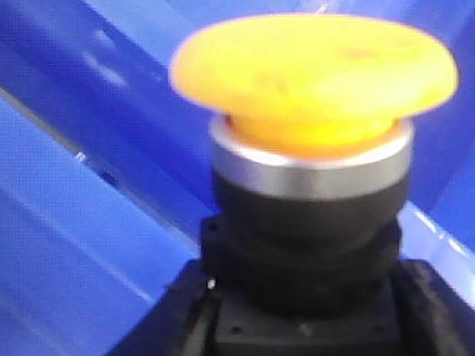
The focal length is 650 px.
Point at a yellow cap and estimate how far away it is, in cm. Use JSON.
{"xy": [309, 85], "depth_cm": 8.7}
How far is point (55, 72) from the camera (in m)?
0.184
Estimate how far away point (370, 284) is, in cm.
10.4
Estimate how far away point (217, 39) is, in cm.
10.2
